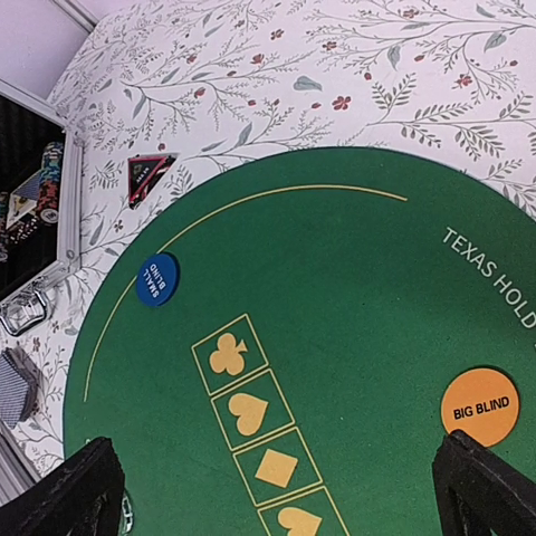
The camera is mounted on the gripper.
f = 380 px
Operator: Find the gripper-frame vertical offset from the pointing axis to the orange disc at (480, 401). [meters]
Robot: Down: 0.068m
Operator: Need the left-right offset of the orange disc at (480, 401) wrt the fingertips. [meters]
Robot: Right: 0.122m
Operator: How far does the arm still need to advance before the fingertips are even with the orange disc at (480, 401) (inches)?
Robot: 3.1in
